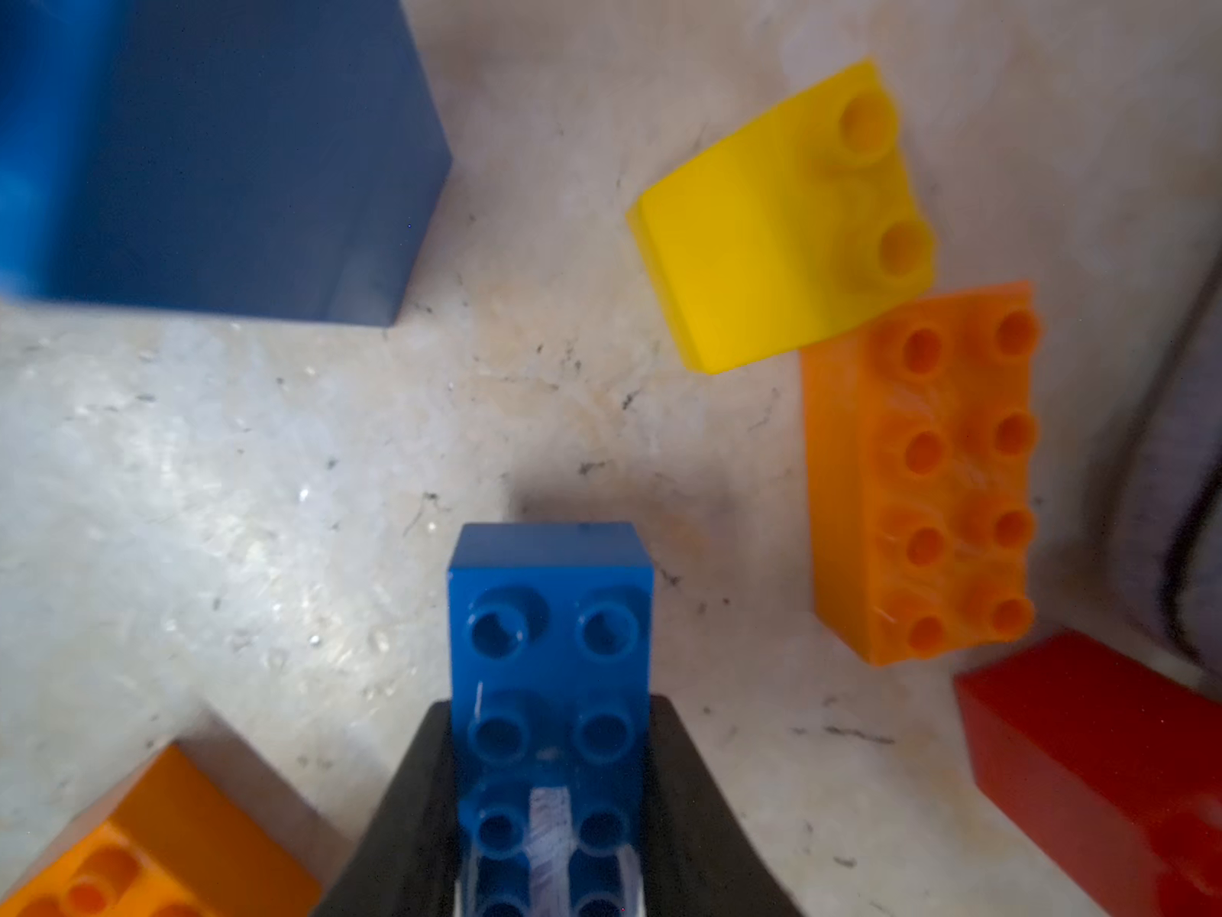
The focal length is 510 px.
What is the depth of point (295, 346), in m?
0.103
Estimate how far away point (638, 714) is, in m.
0.085
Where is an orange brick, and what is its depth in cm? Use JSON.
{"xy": [918, 422], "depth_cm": 9.4}
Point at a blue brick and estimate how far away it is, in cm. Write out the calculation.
Pixel: (547, 587)
Edge pixels: (453, 720), (648, 719)
Apparent size = √((648 − 453)² + (720 − 719)²) = 195 px
Real size ≈ 3.2 cm
Depth = focal length × real size / apparent size = 510 × 3.2 / 195 = 8.4 cm
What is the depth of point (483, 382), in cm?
10.7
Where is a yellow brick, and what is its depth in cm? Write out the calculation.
Pixel: (786, 243)
Edge pixels: (738, 132), (839, 333)
Apparent size = √((839 − 738)² + (333 − 132)²) = 225 px
Real size ≈ 3.3 cm
Depth = focal length × real size / apparent size = 510 × 3.3 / 225 = 7.5 cm
